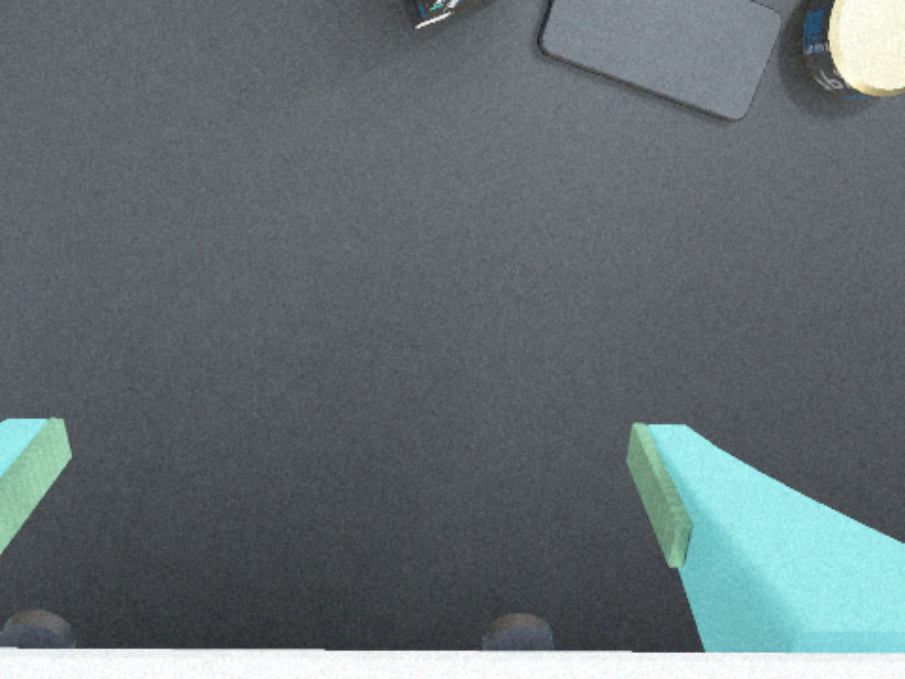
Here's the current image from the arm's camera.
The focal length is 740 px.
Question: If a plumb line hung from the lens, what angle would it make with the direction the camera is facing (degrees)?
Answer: 18

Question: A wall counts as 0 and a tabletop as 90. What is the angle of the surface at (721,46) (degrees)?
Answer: 90

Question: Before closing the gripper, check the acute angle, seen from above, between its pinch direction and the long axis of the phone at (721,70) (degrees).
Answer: 17

